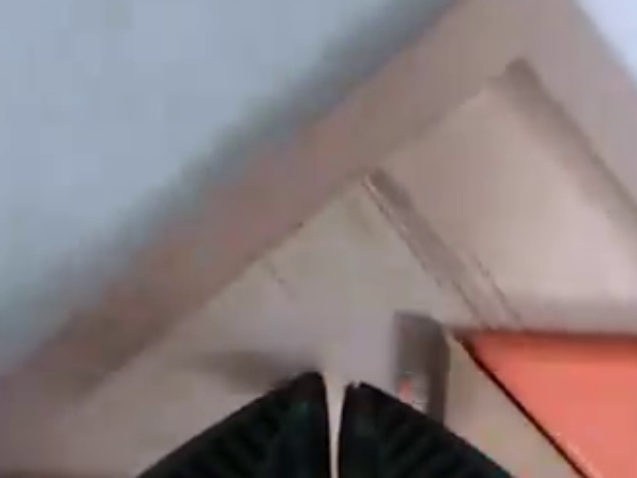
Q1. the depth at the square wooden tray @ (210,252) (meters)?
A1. 0.116 m

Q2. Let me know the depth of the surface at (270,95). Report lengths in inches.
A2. 4.7 in

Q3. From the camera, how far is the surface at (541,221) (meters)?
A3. 0.117 m

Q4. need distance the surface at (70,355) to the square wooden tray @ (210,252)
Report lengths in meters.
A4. 0.023 m

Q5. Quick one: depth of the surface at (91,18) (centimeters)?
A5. 11.9 cm

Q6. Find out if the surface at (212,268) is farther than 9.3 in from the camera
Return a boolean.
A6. false

